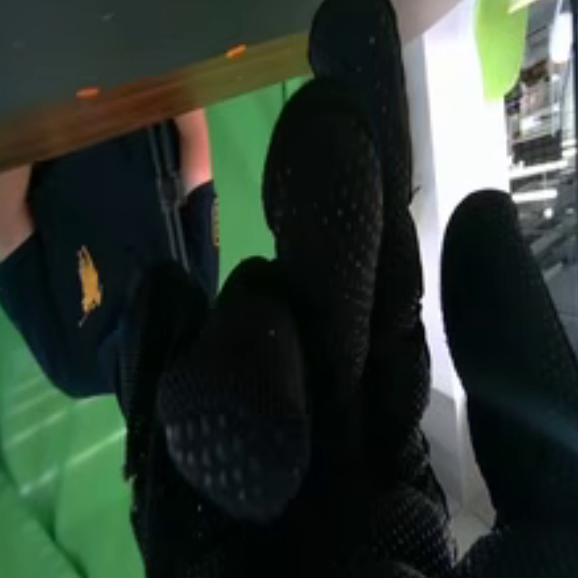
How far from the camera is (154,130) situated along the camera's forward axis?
43.3 cm

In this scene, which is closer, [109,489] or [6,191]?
[6,191]

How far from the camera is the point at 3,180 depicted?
2.029ft

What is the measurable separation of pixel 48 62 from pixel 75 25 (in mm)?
42

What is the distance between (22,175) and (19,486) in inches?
36.11

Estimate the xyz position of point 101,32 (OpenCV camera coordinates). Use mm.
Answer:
(-143, -110, 226)

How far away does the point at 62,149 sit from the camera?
379 mm

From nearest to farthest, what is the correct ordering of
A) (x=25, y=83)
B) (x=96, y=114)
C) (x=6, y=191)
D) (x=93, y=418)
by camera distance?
1. (x=25, y=83)
2. (x=96, y=114)
3. (x=6, y=191)
4. (x=93, y=418)

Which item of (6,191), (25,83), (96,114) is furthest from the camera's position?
(6,191)

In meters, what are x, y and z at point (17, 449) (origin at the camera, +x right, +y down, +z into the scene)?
(-1.052, 0.350, 1.153)

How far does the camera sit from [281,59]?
40.6cm

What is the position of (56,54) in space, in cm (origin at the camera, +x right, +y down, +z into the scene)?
(-17.7, -10.1, 22.5)

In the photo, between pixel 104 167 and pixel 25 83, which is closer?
pixel 25 83

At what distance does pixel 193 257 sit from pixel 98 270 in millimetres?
226

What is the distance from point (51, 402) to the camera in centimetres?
119.7

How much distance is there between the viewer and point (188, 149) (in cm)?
79.8

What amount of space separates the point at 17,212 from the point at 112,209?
181 millimetres

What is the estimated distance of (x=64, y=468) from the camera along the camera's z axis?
1.231 m

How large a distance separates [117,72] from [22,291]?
1.896 ft

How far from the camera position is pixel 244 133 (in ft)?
4.557

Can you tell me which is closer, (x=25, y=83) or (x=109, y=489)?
(x=25, y=83)

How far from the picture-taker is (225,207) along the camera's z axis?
137.6 centimetres

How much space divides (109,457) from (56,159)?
92.4 cm
